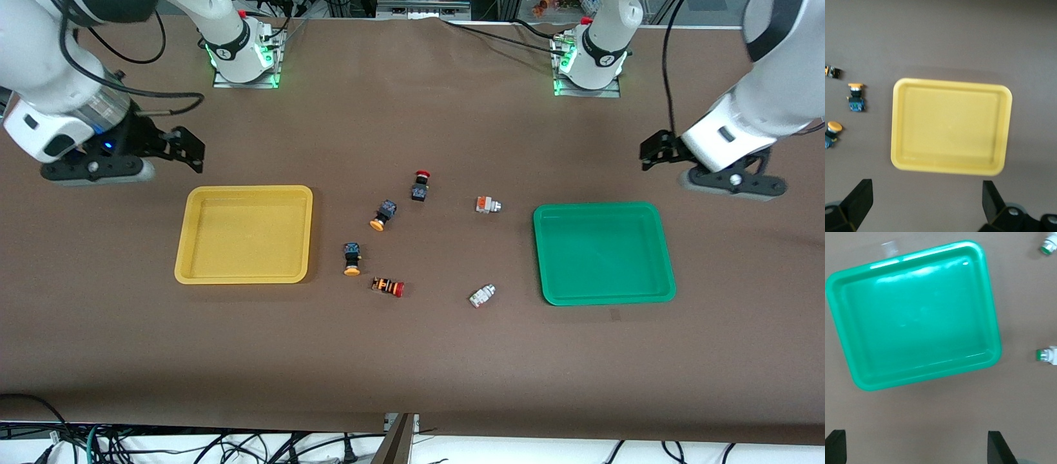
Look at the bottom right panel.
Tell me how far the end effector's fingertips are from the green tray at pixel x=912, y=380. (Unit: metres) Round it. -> 0.40 m
